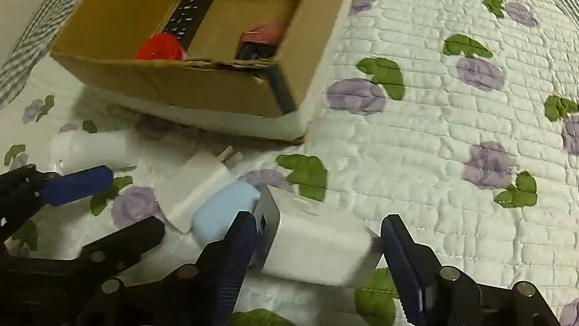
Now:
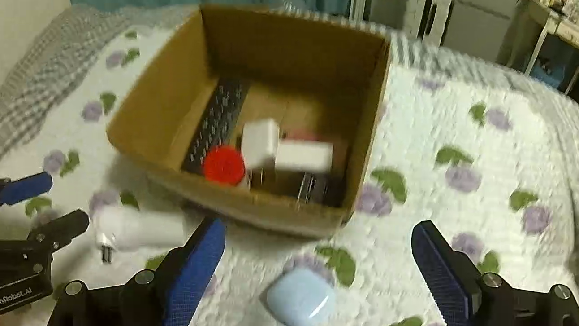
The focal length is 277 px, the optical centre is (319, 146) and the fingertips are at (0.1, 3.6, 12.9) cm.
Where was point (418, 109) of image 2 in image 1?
out of view
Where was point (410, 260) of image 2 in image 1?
[409, 176]
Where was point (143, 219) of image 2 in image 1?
[89, 139]
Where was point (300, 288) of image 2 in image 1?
[223, 203]
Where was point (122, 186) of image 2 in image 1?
[85, 117]
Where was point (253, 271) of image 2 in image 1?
[190, 187]
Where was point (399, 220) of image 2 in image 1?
[395, 119]
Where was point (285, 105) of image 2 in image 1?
[254, 2]
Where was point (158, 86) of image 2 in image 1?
out of view
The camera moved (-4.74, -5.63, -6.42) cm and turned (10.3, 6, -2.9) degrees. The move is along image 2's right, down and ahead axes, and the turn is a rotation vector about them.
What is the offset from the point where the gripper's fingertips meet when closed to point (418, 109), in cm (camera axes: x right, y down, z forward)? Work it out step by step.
Match in image 1: out of view, so can't triangulate
Depth by eye ≈ 34.9 cm
Right of the camera ≈ 13.1 cm
Down from the camera ≈ -4.9 cm
Offset = (right, down, depth) - fingertips = (13.1, -4.9, 34.9) - (0.1, 3.6, 12.9) = (13.0, -8.5, 22.0) cm
Is that point where the fingertips would close? no
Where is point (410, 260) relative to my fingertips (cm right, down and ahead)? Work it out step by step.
Match in image 1: (409, 176)
Lens distortion: too large to triangulate
Depth by eye ≈ 24.0 cm
Right of the camera ≈ 8.7 cm
Down from the camera ≈ 11.0 cm
Offset = (right, down, depth) - fingertips = (8.7, 11.0, 24.0) - (0.1, 3.6, 12.9) = (8.6, 7.4, 11.1) cm
Is that point where the fingertips would close? no
